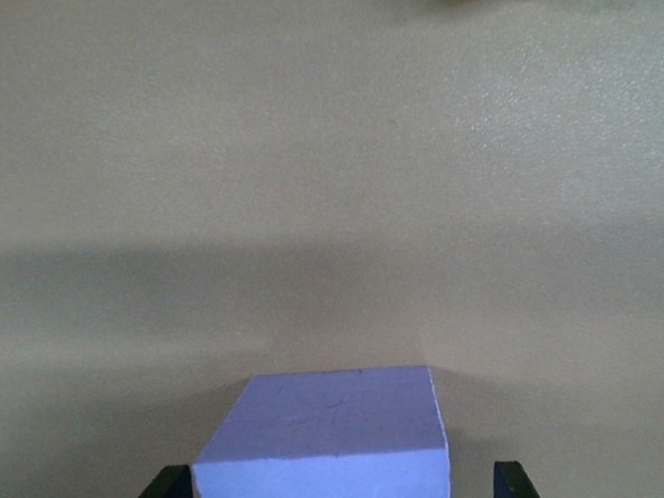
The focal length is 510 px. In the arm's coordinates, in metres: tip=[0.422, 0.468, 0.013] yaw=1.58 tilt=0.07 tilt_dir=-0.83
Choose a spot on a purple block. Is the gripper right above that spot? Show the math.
Purple block: pixel (328, 476)
Where the gripper would land: (343, 472)
Error right in the picture: about 0.002 m
Error up in the picture: about 0.025 m
Picture right, in the arm's axes = (cos(yaw), sin(yaw)) = (cos(1.58), sin(1.58)) = (-0.009, 1.000)
Picture up, in the arm's axes = (-sin(yaw), cos(yaw)) = (-1.000, -0.009)
Move = error right * picture right + error up * picture up = 0.002 * (-0.009, 1.000) + 0.025 * (-1.000, -0.009) = (-0.025, 0.002) m
Target = tip + move = (0.422, 0.468) + (-0.025, 0.002) = (0.397, 0.470) m
Distance to move = sqrt((-0.025)^2 + 0.002^2) = 0.025 m
Lined up (within 0.02 m)? 0.025 >= 0.02, so no
